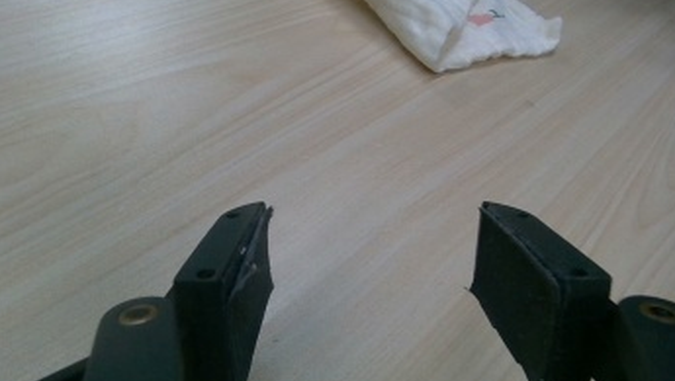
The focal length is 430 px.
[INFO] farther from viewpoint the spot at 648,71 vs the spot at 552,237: The spot at 648,71.
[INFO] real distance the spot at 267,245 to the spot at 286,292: 5 cm.
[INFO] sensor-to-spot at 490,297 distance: 9 cm.
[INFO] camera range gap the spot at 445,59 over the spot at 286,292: 9 cm.
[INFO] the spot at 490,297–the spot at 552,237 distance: 2 cm.
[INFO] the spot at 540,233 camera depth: 8 cm.
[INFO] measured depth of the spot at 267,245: 10 cm.
